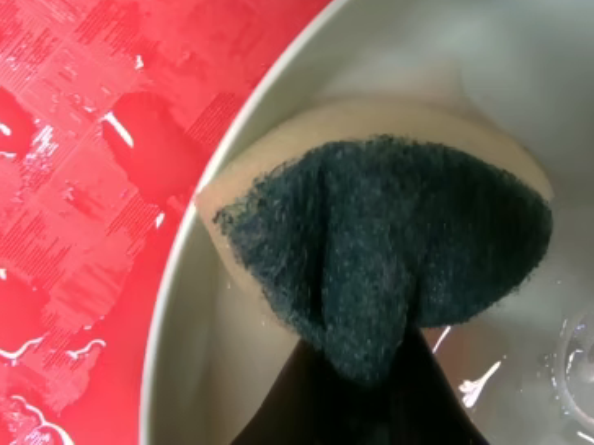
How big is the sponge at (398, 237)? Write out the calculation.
True span: about 4.2 cm
Opposite edges: (309, 113), (458, 321)
Apparent span = sqrt((458 - 309)^2 + (321 - 113)^2) = 256 px
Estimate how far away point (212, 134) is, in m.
0.096
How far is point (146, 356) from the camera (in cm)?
9.6
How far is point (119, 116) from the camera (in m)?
0.093
